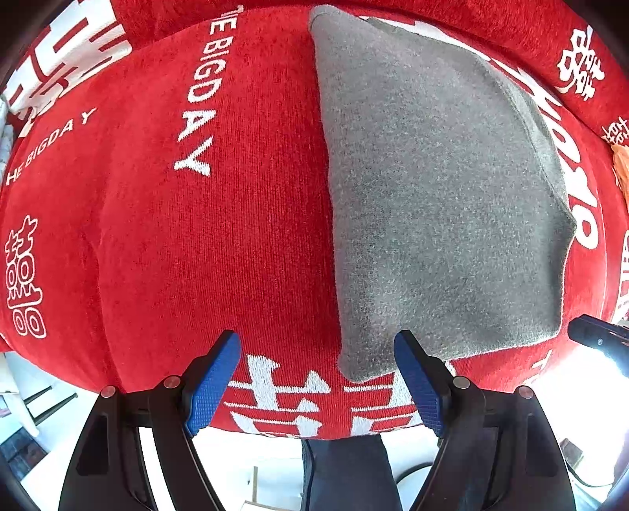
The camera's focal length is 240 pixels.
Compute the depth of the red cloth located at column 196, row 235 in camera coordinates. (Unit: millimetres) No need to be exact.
156 millimeters
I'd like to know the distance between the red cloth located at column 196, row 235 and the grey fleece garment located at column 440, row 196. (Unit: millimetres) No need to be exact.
159 millimeters
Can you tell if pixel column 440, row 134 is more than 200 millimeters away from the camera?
no
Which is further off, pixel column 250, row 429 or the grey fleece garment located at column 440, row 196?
pixel column 250, row 429
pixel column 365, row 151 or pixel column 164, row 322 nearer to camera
pixel column 365, row 151
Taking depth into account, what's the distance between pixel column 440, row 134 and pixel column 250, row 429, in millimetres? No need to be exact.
287 millimeters
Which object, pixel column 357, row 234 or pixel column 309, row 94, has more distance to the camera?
pixel column 309, row 94
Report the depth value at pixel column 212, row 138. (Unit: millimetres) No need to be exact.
156 millimeters
